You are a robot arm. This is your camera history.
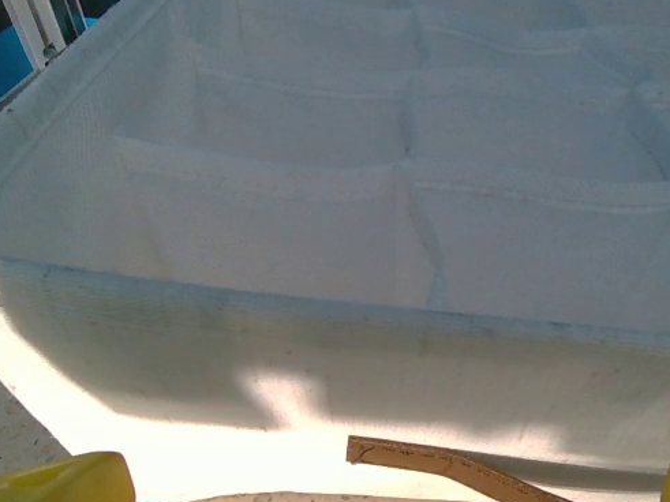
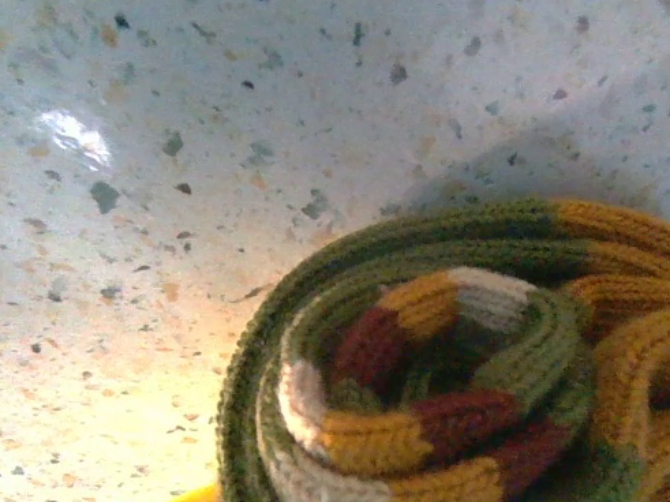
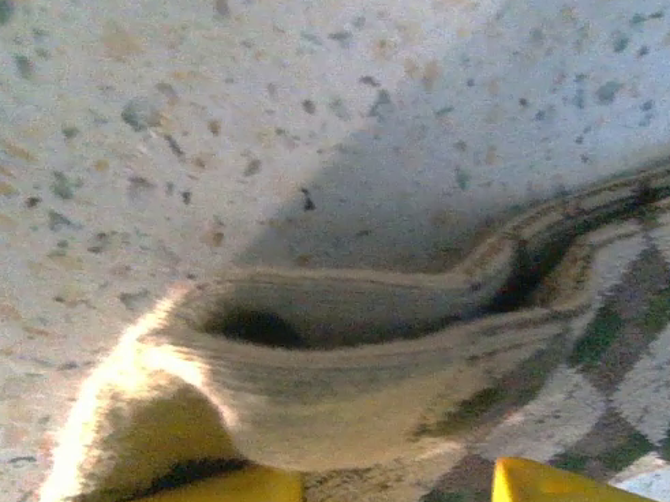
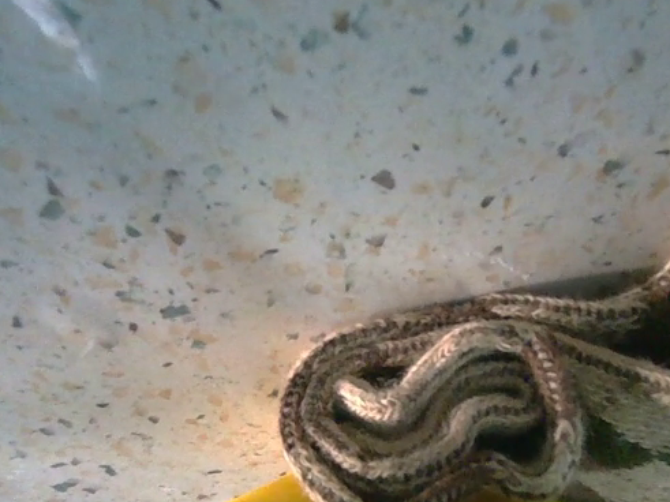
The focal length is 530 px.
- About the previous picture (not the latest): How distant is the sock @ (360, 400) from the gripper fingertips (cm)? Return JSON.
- {"result_cm": 3.3}
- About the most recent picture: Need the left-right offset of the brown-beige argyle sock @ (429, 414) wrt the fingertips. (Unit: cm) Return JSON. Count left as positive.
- {"left_cm": -0.5}
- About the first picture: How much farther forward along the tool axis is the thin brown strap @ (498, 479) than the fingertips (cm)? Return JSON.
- {"result_cm": 1.9}
